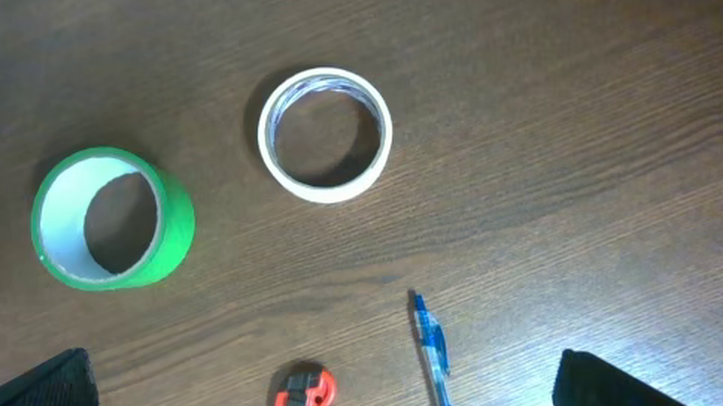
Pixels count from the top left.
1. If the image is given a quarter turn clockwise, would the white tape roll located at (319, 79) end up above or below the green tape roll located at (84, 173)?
below
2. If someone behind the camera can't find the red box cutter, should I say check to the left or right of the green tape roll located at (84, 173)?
right
